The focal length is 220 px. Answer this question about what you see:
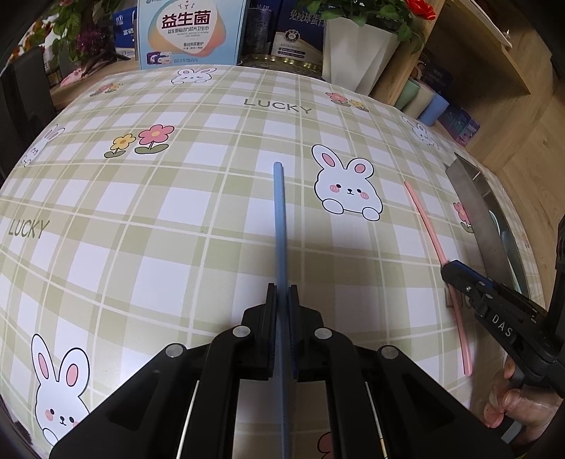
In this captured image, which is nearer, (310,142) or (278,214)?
(278,214)

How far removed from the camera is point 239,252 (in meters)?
0.140

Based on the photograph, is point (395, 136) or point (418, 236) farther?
point (395, 136)

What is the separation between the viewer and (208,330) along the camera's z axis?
112 mm

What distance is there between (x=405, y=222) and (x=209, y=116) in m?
0.243

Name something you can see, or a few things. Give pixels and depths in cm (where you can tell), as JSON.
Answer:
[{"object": "light-blue box", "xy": [190, 31]}, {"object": "checked tablecloth", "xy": [176, 219], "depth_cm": 14.3}, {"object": "pink chopsticks", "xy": [428, 226], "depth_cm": 19.4}, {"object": "white plant pot", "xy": [357, 53]}]

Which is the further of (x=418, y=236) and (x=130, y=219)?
(x=418, y=236)

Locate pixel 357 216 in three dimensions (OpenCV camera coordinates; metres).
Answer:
(0.066, -0.015, 0.178)

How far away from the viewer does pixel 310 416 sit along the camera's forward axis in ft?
0.309

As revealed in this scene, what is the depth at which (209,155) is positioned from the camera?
181mm

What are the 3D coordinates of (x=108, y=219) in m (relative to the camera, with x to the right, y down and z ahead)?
(-0.134, -0.012, 0.130)

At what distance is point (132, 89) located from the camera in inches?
9.50

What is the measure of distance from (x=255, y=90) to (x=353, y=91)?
0.837ft

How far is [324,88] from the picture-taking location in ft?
1.091

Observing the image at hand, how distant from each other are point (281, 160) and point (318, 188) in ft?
0.143

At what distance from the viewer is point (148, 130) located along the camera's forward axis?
189 millimetres

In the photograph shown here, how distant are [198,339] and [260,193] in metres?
0.116

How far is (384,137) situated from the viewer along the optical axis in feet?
0.903
